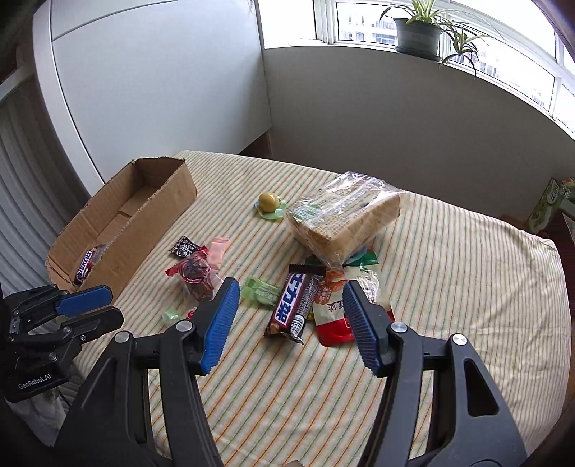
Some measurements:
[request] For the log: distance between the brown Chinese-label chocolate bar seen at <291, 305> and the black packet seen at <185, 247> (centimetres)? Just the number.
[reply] 15.2
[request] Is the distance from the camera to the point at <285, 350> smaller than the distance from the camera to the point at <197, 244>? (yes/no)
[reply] yes
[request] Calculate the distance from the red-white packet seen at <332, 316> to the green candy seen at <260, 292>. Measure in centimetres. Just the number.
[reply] 7.1
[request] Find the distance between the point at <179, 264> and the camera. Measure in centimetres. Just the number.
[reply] 20.5
